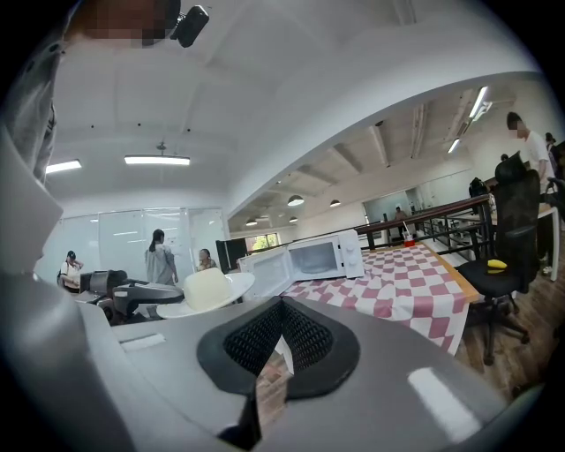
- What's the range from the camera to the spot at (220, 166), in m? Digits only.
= 3.52
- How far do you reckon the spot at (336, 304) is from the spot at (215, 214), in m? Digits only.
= 3.77
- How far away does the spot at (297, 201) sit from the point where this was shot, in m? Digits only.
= 3.95
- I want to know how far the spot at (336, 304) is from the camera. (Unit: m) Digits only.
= 0.46
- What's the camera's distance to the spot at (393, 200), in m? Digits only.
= 4.40
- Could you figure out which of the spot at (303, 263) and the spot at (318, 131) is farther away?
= spot at (318, 131)
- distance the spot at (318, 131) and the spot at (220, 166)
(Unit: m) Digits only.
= 3.09
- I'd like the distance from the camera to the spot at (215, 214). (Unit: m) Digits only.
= 3.51
